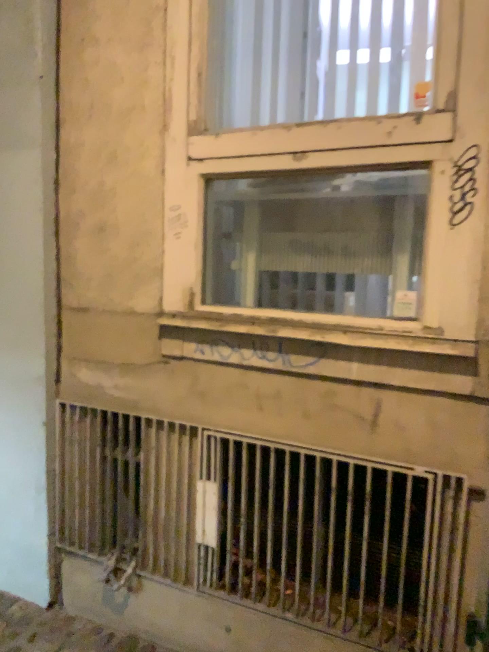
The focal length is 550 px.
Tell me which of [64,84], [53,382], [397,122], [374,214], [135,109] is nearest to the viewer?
[397,122]

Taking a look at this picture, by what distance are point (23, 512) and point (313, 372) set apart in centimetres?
149

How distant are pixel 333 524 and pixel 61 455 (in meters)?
1.11

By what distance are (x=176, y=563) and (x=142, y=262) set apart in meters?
1.10

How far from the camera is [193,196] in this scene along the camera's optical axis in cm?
185

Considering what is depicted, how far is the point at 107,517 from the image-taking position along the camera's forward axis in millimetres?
2154

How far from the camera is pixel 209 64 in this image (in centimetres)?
181

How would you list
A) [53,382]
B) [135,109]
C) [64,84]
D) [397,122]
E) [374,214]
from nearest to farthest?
[397,122], [374,214], [135,109], [64,84], [53,382]

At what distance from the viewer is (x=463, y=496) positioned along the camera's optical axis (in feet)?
5.06

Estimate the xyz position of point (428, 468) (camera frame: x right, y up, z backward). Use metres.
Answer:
(0.52, -0.42, -1.55)

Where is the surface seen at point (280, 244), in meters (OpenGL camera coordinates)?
(0.13, 0.26, -1.93)

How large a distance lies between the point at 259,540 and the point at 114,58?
1813 millimetres

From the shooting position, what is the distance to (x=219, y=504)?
189 cm

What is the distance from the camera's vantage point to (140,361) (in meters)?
2.01

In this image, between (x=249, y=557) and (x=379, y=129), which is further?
(x=249, y=557)

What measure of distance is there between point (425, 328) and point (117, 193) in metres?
1.18

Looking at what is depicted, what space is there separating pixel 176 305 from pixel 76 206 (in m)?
0.59

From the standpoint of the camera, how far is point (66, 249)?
213 centimetres

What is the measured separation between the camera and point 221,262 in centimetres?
223

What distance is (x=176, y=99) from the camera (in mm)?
1832

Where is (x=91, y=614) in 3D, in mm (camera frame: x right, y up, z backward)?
(-614, -1193, -2213)

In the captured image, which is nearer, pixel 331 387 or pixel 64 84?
pixel 331 387

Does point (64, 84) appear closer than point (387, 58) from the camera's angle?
No
